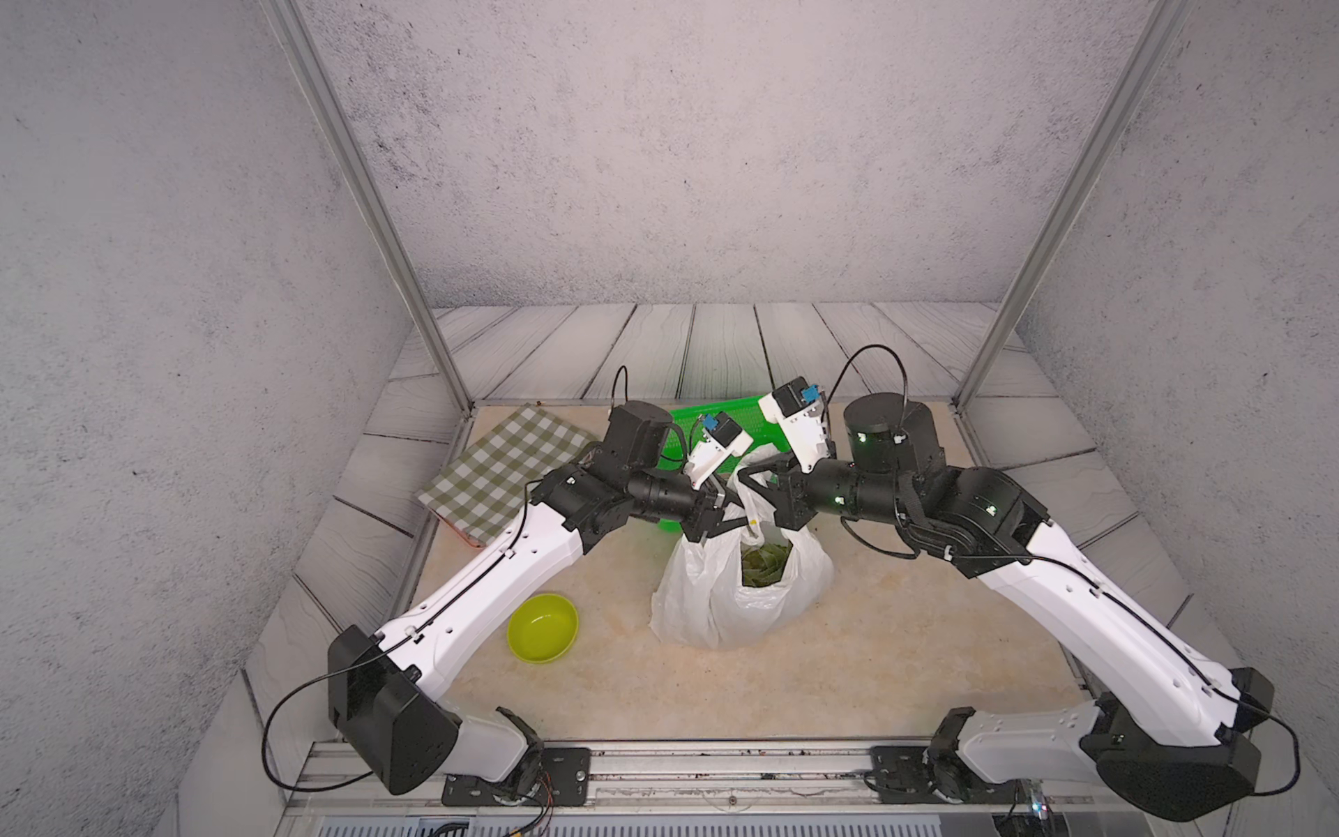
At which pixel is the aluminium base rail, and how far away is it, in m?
(832, 777), 0.760 m
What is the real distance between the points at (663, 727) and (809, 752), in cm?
21.9
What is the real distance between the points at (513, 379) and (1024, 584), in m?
1.085
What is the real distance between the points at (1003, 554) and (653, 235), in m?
0.796
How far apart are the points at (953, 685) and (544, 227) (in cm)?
103.8
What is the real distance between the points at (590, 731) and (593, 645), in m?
0.127
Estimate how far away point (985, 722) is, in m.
0.627
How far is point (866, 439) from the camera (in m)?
0.452
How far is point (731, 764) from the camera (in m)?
0.764
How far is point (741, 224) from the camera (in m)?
0.951
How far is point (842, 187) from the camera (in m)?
0.906
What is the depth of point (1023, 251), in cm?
98.8
